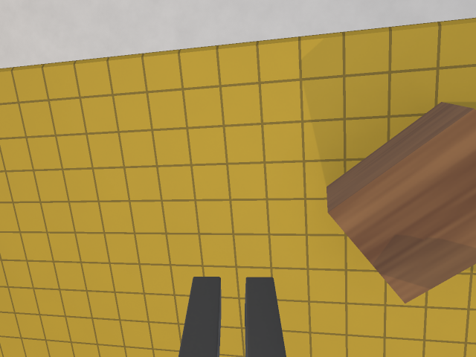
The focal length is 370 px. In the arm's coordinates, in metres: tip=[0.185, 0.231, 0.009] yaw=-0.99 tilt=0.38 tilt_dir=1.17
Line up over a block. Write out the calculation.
Block: pixel (414, 201)
Where the gripper would land: (267, 210)
Gap right in the picture: about 0.058 m
Gap up in the picture: about 0.021 m
Picture right, in the arm's axes = (cos(yaw), sin(yaw)) = (cos(-0.99), sin(-0.99)) = (0.549, -0.836)
Picture up, in the arm's axes = (-sin(yaw), cos(yaw)) = (0.836, 0.549)
Move = gap right * picture right + gap up * picture up = 0.058 * (0.549, -0.836) + 0.021 * (0.836, 0.549) = (0.049, -0.037) m
Target = tip + move = (0.185, 0.231) + (0.049, -0.037) = (0.234, 0.194) m
Length of the move = sqrt(0.049^2 + (-0.037)^2) = 0.061 m
Lined up to begin with (within 0.02 m)? 0.061 >= 0.02, so no
